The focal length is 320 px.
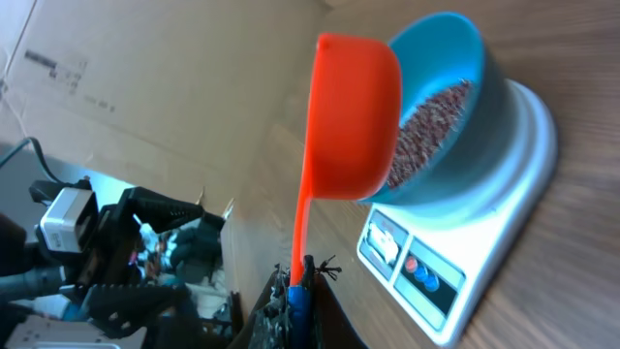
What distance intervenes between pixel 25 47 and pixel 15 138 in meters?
0.241

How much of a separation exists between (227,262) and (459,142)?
79.8 centimetres

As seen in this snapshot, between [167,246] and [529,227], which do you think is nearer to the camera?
[529,227]

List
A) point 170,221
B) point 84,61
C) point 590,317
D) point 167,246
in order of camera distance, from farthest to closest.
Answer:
point 167,246, point 84,61, point 170,221, point 590,317

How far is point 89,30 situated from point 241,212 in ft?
2.043

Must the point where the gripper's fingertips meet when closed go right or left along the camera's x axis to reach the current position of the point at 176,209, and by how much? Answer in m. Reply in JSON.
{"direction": "left", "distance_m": 0.147}

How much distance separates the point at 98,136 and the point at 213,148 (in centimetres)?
32.0

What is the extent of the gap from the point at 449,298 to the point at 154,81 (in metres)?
0.919

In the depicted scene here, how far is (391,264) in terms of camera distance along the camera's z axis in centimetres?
31.6

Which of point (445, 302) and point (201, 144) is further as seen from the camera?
point (201, 144)

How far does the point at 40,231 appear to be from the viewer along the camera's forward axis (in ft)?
0.832

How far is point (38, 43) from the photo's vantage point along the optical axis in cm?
77.9

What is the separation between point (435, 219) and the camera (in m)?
0.265

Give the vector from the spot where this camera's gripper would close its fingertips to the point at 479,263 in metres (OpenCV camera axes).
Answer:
(0.128, 0.032, 0.138)

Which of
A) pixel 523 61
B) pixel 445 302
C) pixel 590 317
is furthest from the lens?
pixel 523 61

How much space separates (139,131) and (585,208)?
99.7 centimetres

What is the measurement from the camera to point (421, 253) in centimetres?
28.4

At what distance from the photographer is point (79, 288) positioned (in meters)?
0.275

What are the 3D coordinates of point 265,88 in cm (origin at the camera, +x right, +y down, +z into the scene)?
(-13.2, -26.7, 99.8)

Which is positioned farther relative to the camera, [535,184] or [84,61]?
[84,61]

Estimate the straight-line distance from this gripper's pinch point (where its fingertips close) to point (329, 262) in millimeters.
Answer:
360

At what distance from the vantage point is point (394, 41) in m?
0.301

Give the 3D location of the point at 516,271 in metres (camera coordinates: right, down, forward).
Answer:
(0.153, 0.072, 0.229)

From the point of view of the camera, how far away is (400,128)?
343mm

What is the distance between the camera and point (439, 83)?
0.307m

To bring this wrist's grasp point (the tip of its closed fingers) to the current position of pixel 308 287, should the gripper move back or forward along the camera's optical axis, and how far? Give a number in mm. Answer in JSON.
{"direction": "back", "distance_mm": 18}

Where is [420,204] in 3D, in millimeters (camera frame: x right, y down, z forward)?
(91, 25, 252)
